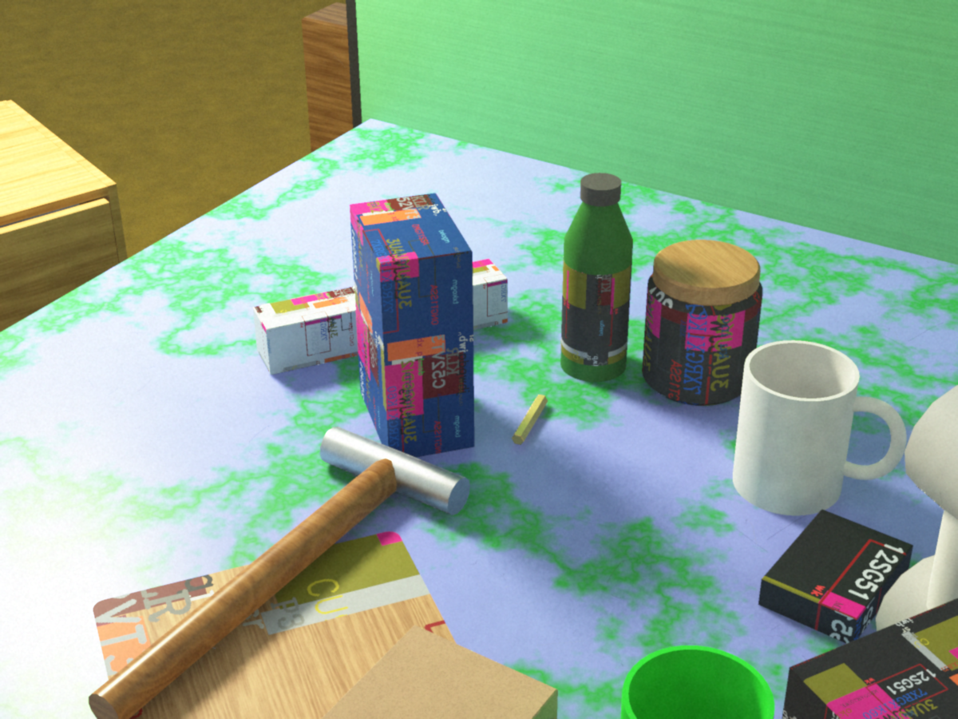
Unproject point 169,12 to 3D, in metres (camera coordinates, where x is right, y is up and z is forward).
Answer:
(-0.937, 1.051, 4.400)

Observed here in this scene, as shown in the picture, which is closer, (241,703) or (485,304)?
(241,703)

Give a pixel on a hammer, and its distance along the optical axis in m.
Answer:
(282, 563), 0.911 m

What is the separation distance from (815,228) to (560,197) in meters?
0.243

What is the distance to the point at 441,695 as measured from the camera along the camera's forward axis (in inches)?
30.91

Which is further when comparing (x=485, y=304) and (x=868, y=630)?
(x=485, y=304)

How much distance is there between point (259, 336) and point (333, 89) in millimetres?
1508

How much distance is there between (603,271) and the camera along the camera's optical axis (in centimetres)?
107.5

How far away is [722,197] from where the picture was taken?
1.380 meters

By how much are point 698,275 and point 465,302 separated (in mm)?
185

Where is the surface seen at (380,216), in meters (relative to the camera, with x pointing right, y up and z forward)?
(-0.069, 0.099, 1.011)

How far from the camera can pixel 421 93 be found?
1517 millimetres

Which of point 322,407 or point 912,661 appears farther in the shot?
point 322,407

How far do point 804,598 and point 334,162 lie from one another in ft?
2.516

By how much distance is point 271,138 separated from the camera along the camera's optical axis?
359.3 centimetres

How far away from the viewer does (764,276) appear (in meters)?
1.268

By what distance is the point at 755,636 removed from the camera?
34.86 inches

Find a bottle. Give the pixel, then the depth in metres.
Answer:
[596,284], 1.080 metres

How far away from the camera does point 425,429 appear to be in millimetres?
1033
